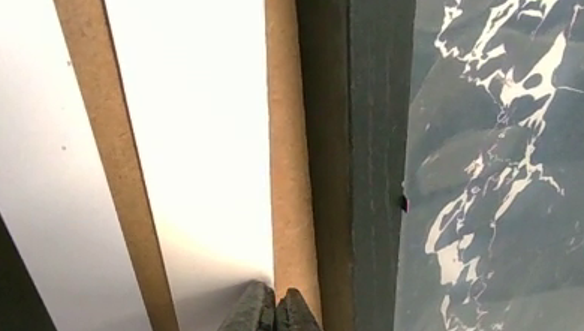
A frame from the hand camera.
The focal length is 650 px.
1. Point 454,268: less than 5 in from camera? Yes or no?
No
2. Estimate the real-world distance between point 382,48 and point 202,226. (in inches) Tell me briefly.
It comes to 1.8 in.
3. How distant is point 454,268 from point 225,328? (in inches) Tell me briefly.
The distance is about 5.3 in.
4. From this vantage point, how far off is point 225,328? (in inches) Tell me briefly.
Depth: 4.3 in.
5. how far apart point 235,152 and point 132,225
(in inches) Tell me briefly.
Somewhere around 0.9 in.
